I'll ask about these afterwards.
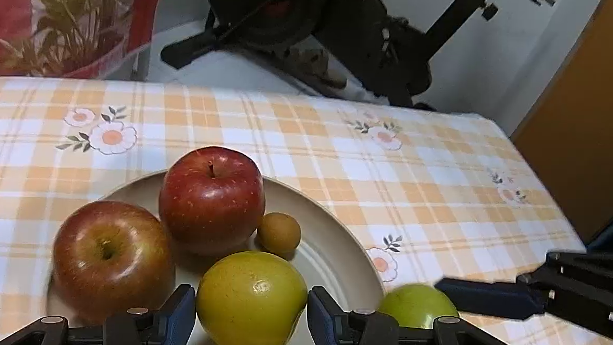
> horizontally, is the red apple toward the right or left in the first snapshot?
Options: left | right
left
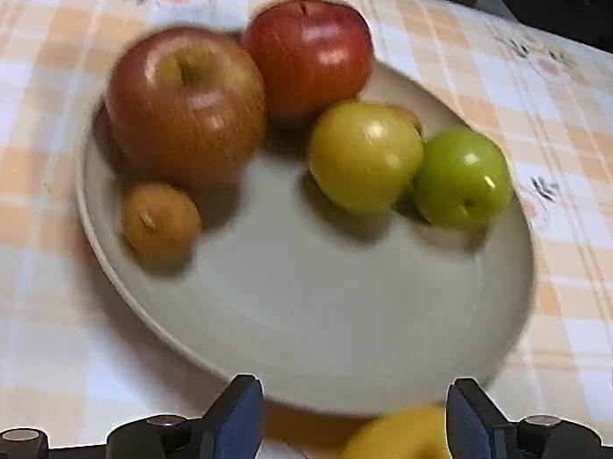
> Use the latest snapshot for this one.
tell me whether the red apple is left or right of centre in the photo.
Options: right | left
left
